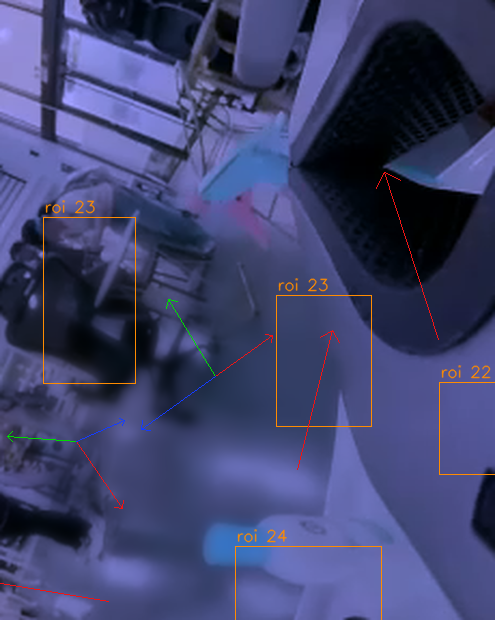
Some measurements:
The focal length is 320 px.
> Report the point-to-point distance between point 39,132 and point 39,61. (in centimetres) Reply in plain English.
They're about 154 centimetres apart.
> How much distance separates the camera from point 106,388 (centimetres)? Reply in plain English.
The camera is 158 centimetres from point 106,388.
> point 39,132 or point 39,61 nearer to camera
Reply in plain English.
Should be point 39,61.
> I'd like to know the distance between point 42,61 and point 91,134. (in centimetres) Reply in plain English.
About 150 centimetres apart.
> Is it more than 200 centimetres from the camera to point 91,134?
yes
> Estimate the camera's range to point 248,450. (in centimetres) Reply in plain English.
127 centimetres or so.
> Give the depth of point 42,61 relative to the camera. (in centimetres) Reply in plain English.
About 290 centimetres.
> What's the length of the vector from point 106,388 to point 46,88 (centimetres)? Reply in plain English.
Approximately 450 centimetres.
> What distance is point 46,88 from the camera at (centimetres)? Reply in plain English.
It's roughly 334 centimetres from the lens.
